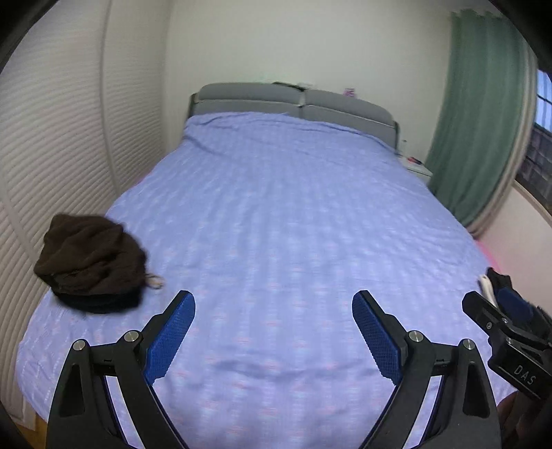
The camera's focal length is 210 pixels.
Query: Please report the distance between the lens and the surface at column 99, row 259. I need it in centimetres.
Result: approx. 29.4 centimetres
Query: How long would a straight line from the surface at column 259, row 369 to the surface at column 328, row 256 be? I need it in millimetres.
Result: approx. 329 millimetres
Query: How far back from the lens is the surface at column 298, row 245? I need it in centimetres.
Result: approx. 55.5 centimetres
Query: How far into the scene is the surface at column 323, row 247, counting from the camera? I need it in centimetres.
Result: approx. 55.5 centimetres
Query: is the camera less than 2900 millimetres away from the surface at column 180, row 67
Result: yes
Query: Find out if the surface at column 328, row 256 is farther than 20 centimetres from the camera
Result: yes
